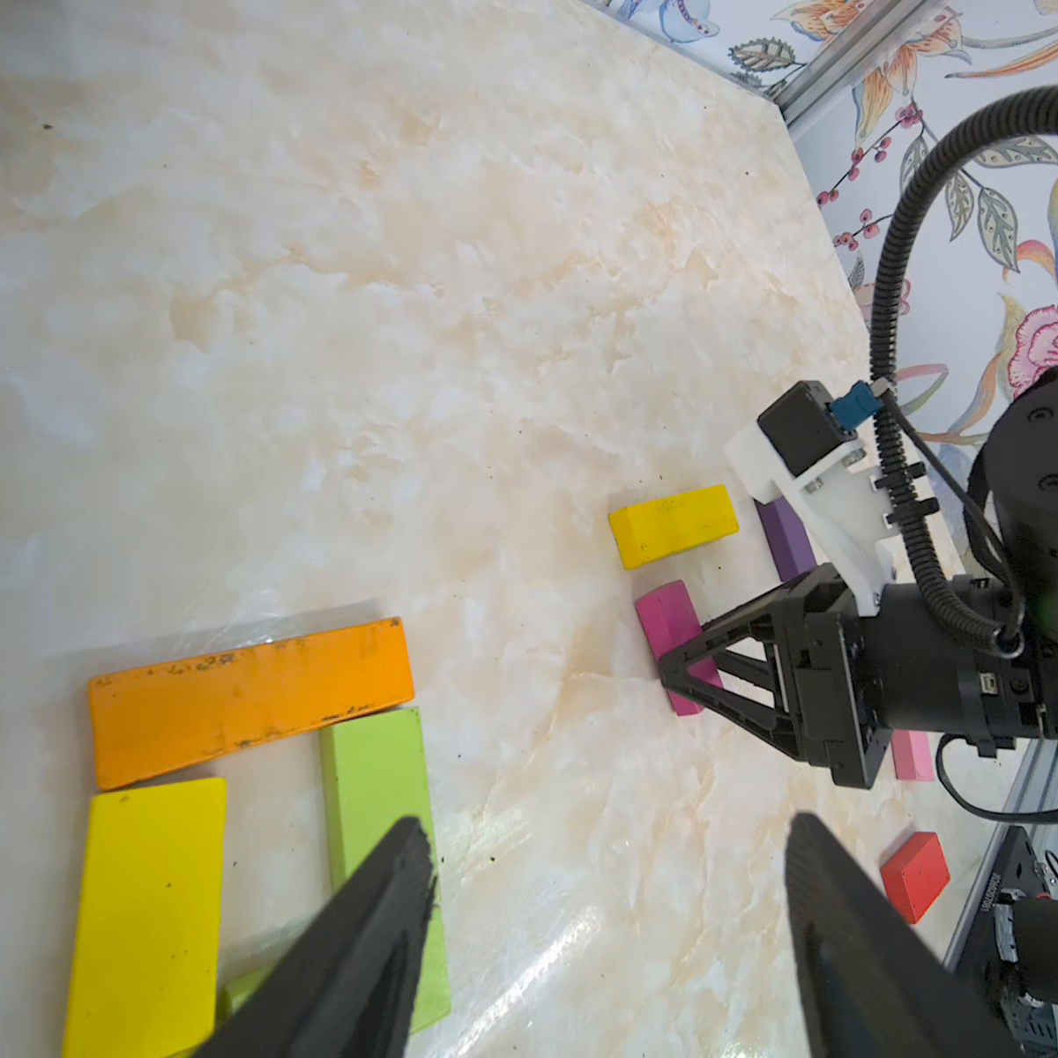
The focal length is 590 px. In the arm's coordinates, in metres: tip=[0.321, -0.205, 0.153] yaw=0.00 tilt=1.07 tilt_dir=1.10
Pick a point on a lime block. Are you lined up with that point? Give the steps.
Lime block: pixel (378, 787)
Where the gripper would land if it went straight down: (349, 831)
Gap right in the picture ≈ 0.007 m
Gap up in the picture ≈ 0.012 m
Picture right, in the arm's axes = (cos(yaw), sin(yaw)) = (cos(0.00), sin(0.00)) = (1.000, 0.000)
Picture up, in the arm's axes = (-sin(yaw), cos(yaw)) = (0.000, 1.000)
Move = gap right · picture right + gap up · picture up = 0.007 · (1.000, 0.000) + 0.012 · (0.000, 1.000) = (0.007, 0.012) m
Goal = tip + move = (0.321, -0.205) + (0.007, 0.012) = (0.328, -0.193) m
Distance to move = √(0.007² + 0.012²) = 0.014 m
Lined up (within 0.02 m)? 0.014 < 0.02, so yes
